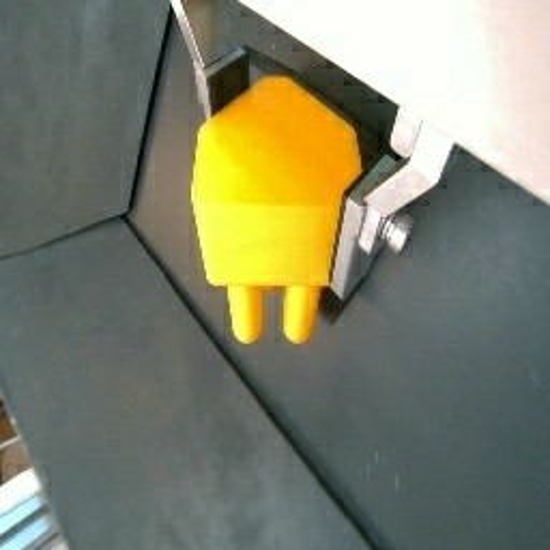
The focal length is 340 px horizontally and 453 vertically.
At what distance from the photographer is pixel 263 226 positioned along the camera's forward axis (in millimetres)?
130

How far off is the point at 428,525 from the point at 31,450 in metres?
0.40

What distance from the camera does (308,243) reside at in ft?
0.44

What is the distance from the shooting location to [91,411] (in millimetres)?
366

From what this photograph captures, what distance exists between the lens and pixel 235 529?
31.0 centimetres

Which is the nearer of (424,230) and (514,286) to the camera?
(514,286)

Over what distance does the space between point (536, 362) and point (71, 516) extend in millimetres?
414

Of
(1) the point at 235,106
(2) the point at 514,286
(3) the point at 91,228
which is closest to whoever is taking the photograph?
(1) the point at 235,106

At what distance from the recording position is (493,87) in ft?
0.20

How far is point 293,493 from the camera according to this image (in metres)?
0.31

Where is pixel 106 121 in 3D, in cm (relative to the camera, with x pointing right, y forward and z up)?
(-19.2, 39.3, 13.6)

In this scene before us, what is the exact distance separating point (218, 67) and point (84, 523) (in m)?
0.35

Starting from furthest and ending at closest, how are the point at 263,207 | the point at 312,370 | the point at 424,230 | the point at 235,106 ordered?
the point at 312,370 → the point at 424,230 → the point at 235,106 → the point at 263,207

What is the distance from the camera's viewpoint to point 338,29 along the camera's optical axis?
7.6 cm

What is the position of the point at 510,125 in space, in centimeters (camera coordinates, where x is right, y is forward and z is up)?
(4.4, 6.1, 2.1)

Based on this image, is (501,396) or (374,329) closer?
(501,396)

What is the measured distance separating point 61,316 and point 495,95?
466 mm

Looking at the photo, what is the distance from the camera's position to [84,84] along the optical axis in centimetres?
37.6

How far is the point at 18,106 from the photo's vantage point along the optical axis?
1.252 ft

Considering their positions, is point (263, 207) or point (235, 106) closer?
point (263, 207)

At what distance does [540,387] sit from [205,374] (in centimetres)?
28.7

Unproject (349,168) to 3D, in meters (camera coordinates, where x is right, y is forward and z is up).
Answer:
(0.031, 0.131, 0.031)

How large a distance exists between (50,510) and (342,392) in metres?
0.31
